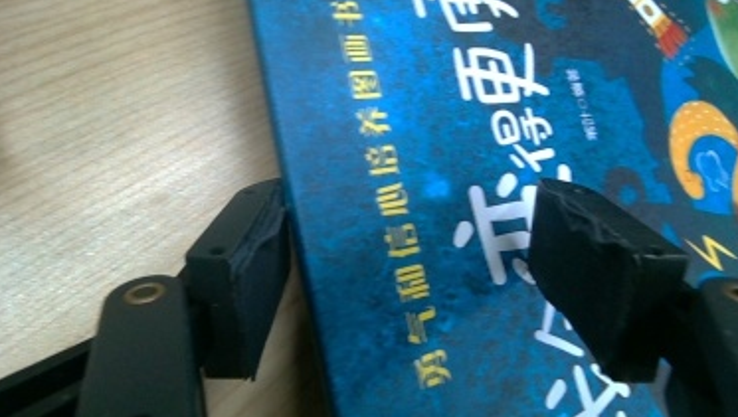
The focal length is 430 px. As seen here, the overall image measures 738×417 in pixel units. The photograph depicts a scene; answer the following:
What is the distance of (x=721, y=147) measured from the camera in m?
0.151

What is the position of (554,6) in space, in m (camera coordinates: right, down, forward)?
(0.059, -0.064, 0.134)

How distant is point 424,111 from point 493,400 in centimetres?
6.5

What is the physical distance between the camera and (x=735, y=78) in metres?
0.166

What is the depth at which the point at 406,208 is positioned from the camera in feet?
0.307

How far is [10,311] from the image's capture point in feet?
0.297

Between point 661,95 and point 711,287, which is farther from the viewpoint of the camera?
point 661,95

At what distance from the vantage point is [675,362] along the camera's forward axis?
65 millimetres

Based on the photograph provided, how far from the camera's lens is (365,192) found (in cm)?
9.2

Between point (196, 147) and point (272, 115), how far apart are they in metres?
0.032

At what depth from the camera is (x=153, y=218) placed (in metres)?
0.104

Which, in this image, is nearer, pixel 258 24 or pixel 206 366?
pixel 206 366

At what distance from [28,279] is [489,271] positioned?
0.101 metres

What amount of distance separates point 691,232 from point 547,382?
7.5cm

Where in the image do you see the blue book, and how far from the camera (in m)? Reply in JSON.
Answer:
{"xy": [463, 115], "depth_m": 0.104}

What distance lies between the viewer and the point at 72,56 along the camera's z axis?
10.5 cm

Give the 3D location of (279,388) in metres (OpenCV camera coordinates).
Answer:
(-0.022, 0.044, 0.106)
